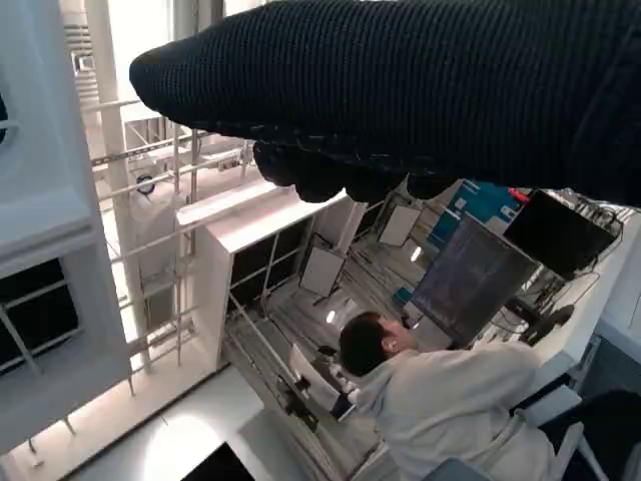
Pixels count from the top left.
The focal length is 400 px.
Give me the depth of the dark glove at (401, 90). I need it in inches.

2.4 inches

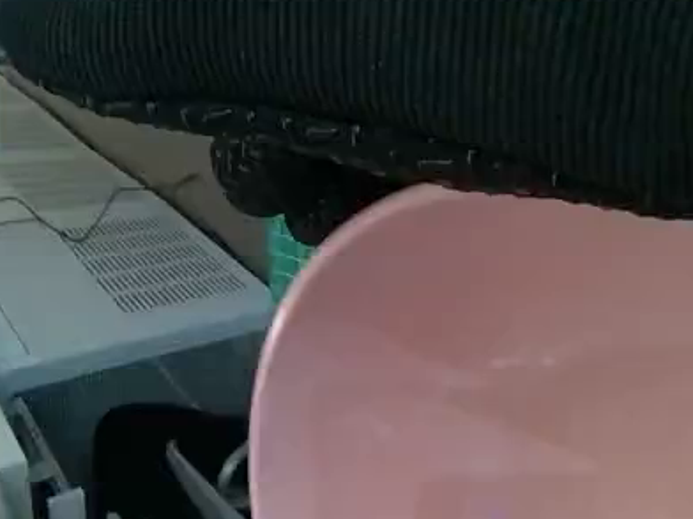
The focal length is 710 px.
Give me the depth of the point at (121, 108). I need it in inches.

3.0 inches

